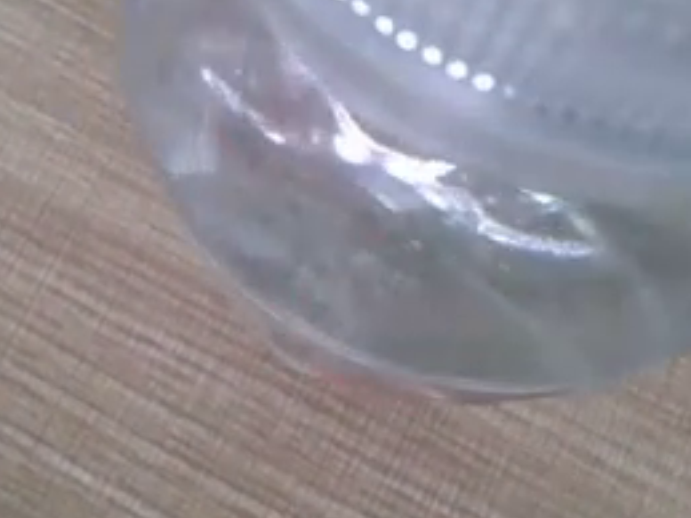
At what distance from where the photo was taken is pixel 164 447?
0.208 m

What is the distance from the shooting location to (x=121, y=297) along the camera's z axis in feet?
0.694

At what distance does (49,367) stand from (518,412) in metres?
0.114

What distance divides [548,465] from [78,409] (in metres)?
0.113

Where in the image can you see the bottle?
[537,65]

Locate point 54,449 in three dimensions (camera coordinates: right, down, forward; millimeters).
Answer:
(-70, 46, 205)

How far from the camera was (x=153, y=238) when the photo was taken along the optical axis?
0.704 feet

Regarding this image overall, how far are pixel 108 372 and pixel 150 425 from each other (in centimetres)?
1.7

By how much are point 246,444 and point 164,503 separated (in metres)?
0.024

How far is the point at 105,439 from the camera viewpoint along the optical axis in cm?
20.7

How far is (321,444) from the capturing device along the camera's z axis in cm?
21.2

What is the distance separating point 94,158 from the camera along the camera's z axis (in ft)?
0.707

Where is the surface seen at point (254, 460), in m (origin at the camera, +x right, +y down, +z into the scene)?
(-0.022, 0.048, 0.210)

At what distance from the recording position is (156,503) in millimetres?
206

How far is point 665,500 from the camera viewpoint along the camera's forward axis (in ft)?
0.721
